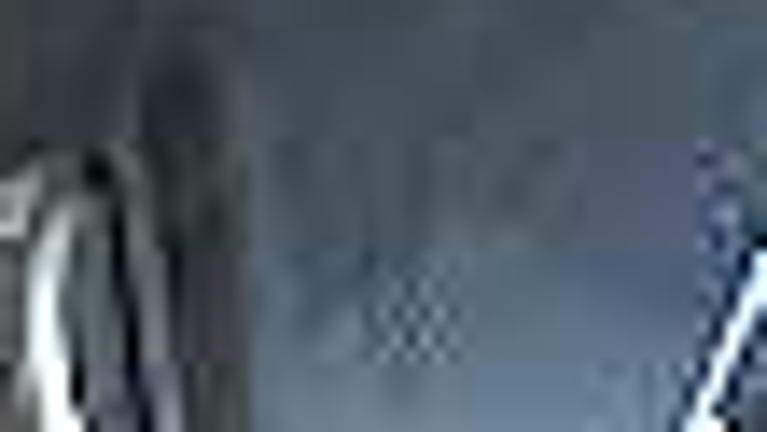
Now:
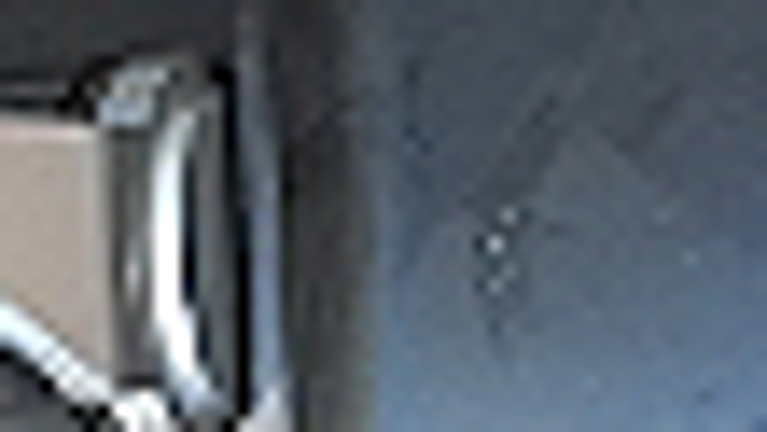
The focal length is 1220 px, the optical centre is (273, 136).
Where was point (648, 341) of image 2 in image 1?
[538, 398]
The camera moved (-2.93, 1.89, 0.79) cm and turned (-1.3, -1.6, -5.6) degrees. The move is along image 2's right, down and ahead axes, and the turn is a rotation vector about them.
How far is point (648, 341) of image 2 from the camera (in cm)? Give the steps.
Same point in image 1: (538, 398)
Lens distortion: small
Without the rotation = (538, 398) rotated by (1.3, 1.6, 5.6) degrees = (547, 397)
Parallax in x = 547 - 648 = -101 px
Pixels from centre = 547 - 273 = 274 px
Depth = (focal length * move right - pixels from centre * move ahead) / parallax = (1220 * (-2.93) - 274 * 0.79) / (-101) = (-3574.6 - 216.46) / (-101) = -3791.06 / (-101) = 37.5 cm
